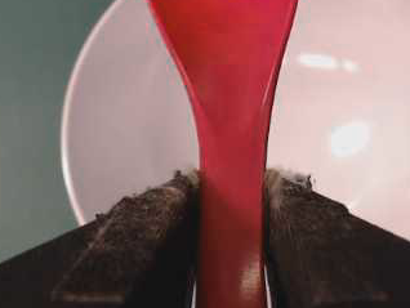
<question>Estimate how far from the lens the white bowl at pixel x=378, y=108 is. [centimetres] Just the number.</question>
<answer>34.8</answer>
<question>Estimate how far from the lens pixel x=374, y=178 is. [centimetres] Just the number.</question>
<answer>34.2</answer>
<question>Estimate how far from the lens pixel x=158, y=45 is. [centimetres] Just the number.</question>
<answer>34.6</answer>
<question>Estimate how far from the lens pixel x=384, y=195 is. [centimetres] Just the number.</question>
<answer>33.5</answer>
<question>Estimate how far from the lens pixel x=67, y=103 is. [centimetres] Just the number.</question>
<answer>32.1</answer>
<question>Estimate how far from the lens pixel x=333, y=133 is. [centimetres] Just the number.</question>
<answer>35.7</answer>
